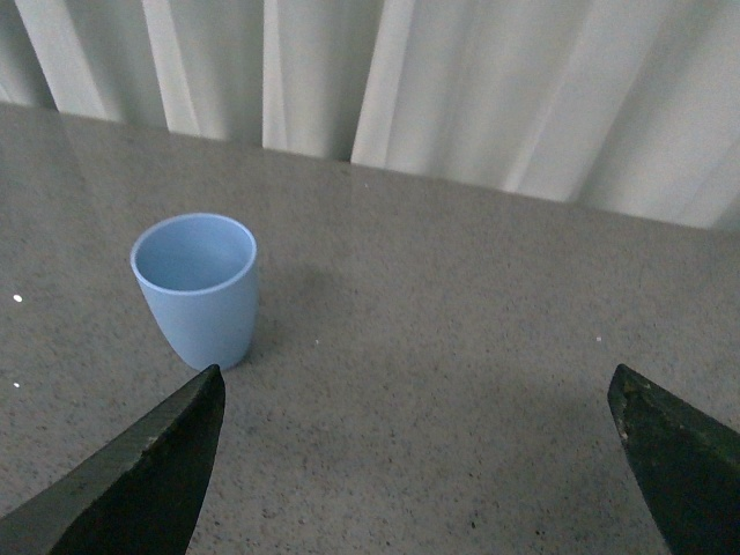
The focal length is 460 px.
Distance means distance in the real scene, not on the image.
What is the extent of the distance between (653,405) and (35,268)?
0.497m

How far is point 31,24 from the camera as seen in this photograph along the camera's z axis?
0.560m

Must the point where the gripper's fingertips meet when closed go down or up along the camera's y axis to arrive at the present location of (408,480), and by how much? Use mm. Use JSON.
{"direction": "down", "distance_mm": 113}

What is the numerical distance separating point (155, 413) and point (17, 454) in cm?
30.5

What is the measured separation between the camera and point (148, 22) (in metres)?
0.533

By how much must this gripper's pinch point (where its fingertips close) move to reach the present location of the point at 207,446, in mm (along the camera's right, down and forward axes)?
(-41, 10, -12)

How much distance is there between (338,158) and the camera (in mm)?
650

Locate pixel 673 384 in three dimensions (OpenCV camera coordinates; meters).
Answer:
(0.269, 0.089, 0.404)

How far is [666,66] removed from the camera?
492 millimetres

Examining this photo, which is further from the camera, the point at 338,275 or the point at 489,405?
the point at 338,275

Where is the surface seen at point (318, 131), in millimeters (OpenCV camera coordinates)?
(-67, -201, 607)

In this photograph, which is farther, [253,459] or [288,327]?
[288,327]

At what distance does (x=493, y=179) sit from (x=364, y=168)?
0.574 ft

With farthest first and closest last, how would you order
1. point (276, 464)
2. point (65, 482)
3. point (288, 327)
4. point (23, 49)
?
point (23, 49) → point (288, 327) → point (276, 464) → point (65, 482)

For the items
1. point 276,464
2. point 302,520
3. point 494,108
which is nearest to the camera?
point 302,520

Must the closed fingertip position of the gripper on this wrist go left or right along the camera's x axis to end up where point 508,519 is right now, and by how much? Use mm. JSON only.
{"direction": "right", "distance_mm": 83}

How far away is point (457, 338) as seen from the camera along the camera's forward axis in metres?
0.418

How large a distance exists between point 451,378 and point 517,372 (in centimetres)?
6.0

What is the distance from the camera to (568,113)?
53.1cm

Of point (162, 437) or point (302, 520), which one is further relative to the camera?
point (302, 520)

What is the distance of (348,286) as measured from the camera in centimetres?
45.4

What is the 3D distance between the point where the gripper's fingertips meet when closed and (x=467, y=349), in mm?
319

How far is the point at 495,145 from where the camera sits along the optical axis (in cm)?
59.0

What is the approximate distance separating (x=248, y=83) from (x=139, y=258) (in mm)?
397

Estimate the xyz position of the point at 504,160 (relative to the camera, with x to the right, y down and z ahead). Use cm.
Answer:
(17.6, -16.2, 60.1)

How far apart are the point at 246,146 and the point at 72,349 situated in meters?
0.376

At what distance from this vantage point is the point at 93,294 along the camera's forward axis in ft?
1.335
